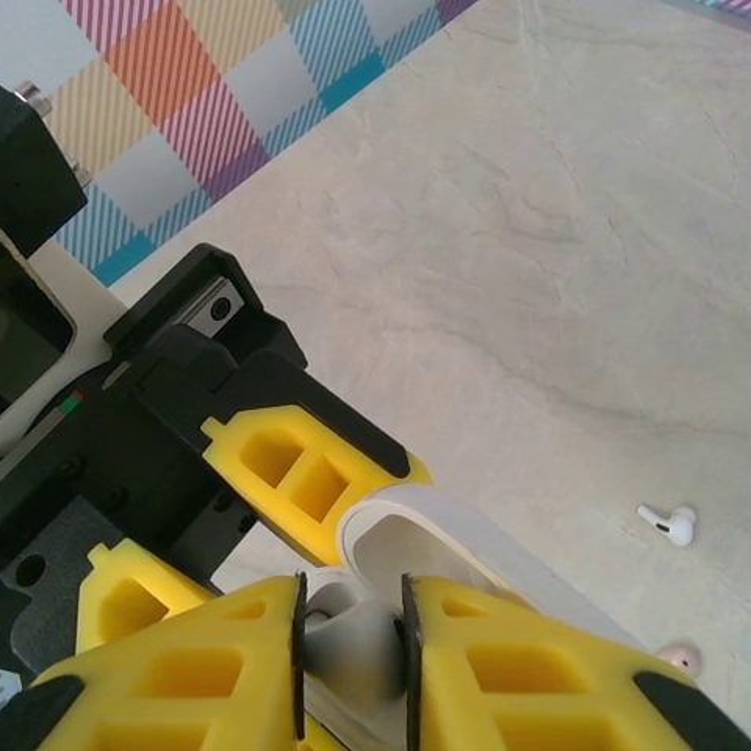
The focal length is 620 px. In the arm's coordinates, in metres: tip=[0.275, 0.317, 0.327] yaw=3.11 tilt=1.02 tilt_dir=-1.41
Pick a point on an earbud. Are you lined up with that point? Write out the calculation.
Earbud: pixel (676, 528)
Spot straight below the gripper: (354, 609)
Error right in the picture ≈ 0.101 m
Error up in the picture ≈ 0.088 m
Picture right, in the arm's axes = (cos(yaw), sin(yaw)) = (cos(3.11), sin(3.11)) = (-1.000, 0.032)
Picture up, in the arm's axes = (-sin(yaw), cos(yaw)) = (-0.032, -1.000)
Move = error right × picture right + error up × picture up = 0.101 × (-1.000, 0.032) + 0.088 × (-0.032, -1.000) = (-0.104, -0.085) m
Goal = tip + move = (0.275, 0.317) + (-0.104, -0.085) = (0.171, 0.232) m
Distance to move = √((-0.104)² + (-0.085)²) = 0.134 m
Lined up (within 0.02 m)? 0.134 ≥ 0.02, so no
